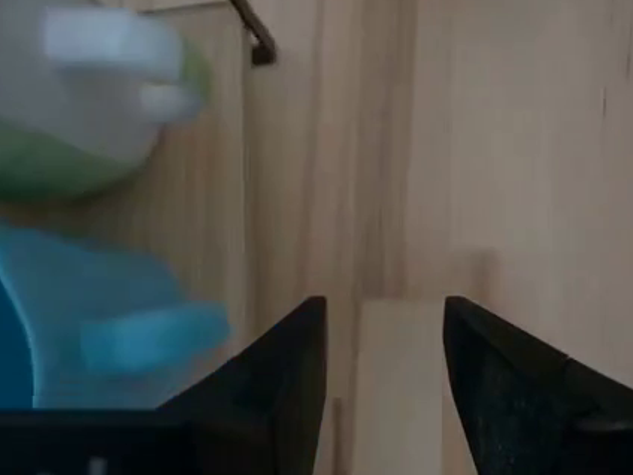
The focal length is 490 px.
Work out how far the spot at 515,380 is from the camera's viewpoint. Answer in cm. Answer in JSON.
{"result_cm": 7.0}
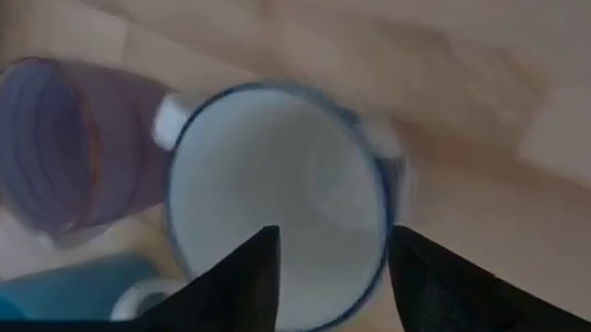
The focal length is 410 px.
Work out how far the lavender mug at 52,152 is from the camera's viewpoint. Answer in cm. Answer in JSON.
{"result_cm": 21.3}
